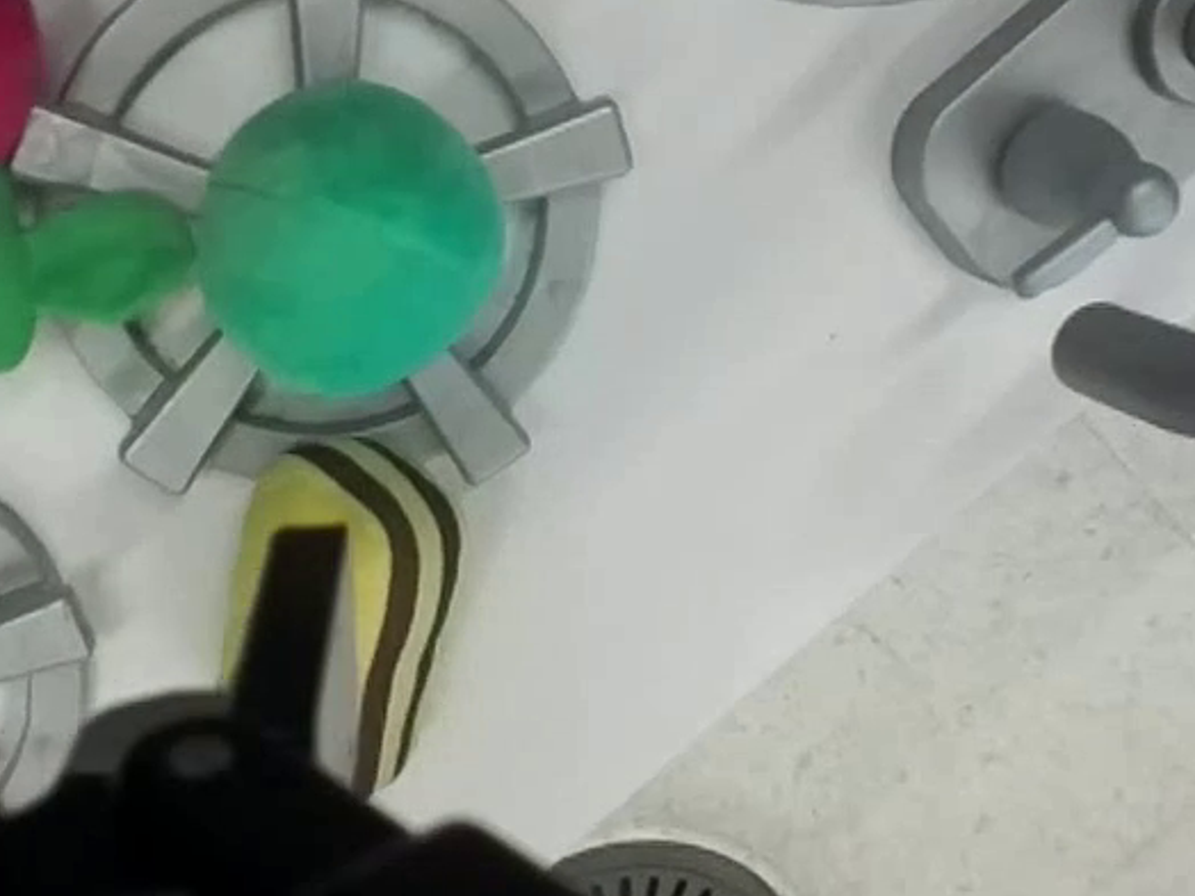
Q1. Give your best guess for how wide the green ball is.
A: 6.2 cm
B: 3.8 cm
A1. A: 6.2 cm

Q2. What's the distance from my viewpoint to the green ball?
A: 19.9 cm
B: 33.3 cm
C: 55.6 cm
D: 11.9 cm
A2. B: 33.3 cm

